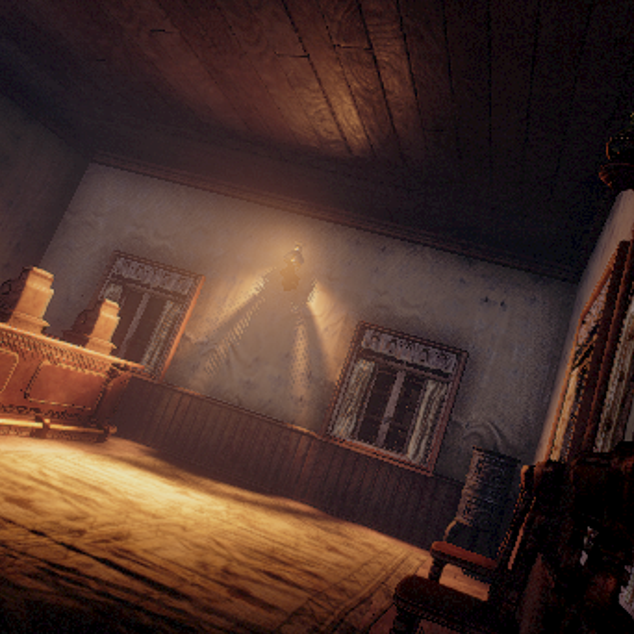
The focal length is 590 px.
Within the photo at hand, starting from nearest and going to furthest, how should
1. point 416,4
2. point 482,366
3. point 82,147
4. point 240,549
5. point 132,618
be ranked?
point 132,618, point 416,4, point 240,549, point 482,366, point 82,147

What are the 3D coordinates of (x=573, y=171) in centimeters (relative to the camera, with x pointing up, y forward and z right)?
(137, 522, 244)

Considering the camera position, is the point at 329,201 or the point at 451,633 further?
the point at 329,201

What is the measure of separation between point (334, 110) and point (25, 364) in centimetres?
391

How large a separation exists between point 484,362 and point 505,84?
4.05 metres

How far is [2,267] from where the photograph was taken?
9385 millimetres

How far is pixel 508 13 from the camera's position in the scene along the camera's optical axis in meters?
3.71

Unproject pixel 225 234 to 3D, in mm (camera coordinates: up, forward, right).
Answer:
(1250, 9164, -1290)

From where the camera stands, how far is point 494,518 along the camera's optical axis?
6.30 meters

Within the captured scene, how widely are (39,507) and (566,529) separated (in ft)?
10.6

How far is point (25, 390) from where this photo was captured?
6425 millimetres

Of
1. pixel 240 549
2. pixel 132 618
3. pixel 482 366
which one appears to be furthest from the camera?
pixel 482 366

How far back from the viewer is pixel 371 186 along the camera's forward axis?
24.2 feet

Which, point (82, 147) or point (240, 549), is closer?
point (240, 549)

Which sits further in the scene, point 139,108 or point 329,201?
point 329,201

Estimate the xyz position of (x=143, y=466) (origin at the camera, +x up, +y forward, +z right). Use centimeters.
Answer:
(-157, 678, -177)

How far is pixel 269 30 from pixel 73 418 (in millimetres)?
4748

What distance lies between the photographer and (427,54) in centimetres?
446

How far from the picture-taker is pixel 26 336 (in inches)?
247

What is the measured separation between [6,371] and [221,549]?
3.06m

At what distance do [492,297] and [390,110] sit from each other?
3.30m

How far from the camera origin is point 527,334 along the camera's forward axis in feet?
24.6

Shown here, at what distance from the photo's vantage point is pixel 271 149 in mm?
7437
